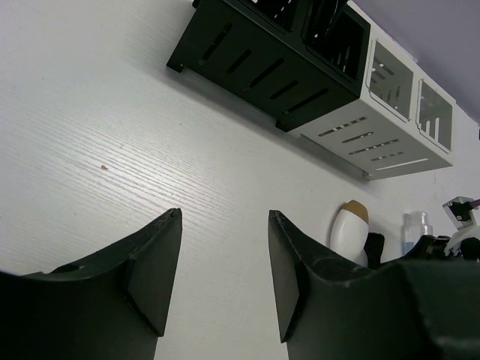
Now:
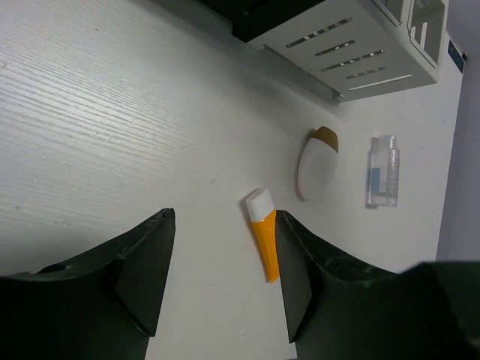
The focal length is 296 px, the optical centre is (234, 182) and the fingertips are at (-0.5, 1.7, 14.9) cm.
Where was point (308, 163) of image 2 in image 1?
[340, 231]
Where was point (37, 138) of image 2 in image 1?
[132, 195]
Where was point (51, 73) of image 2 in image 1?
[148, 152]
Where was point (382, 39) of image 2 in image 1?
[396, 131]
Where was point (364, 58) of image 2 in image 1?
[384, 145]
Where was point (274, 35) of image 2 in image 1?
[308, 127]
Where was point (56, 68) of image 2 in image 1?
[151, 148]
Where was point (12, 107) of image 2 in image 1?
[120, 173]
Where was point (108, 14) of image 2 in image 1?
[189, 114]
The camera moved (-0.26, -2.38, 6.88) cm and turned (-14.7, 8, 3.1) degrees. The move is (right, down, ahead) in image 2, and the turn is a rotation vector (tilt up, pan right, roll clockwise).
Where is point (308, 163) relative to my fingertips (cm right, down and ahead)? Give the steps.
In image 1: (340, 231)
Lens distortion: small
With the camera's turn undone = (340, 231) rotated by (14.7, -8, -3.1) degrees = (295, 150)
Disparity in x = 295 - 308 = -13 px
Pixels from centre = 295 - 234 = 61 px
Depth = (focal length * move right - pixels from centre * move ahead) / disparity = (296 * (-0.26) - 61 * 6.88) / (-13) = (-76.96 - 419.68) / (-13) = -496.64 / (-13) = 38.2 cm
Right of the camera = (x - centre x) * depth / focal length = (308 - 234) * 38.2 / 296 = 9.6 cm
Down from the camera = (y - centre y) * depth / focal length = (163 - 182) * 38.2 / 296 = -2.5 cm
Offset = (right, down, depth) - fingertips = (9.6, -2.5, 38.2) - (-0.5, 1.7, 14.9) = (10.1, -4.2, 23.3) cm
Between the fingers? no
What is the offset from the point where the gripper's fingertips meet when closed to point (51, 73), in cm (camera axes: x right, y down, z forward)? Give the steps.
In image 1: (148, 152)
Lens distortion: small
With the camera's turn undone = (148, 152) rotated by (14.7, -8, -3.1) degrees = (90, 74)
Disparity in x = 90 - 51 = 39 px
Pixels from centre = 90 - 234 = -144 px
Depth = (focal length * move right - pixels from centre * move ahead) / disparity = (296 * (-0.26) - (-144) * 6.88) / 39 = (-76.96 - (-990.72)) / 39 = 913.76 / 39 = 23.4 cm
Right of the camera ~ -14.7 cm
Down from the camera ~ -8.8 cm
Offset = (right, down, depth) - fingertips = (-14.7, -8.8, 23.4) - (-0.5, 1.7, 14.9) = (-14.2, -10.5, 8.5) cm
Between the fingers? no
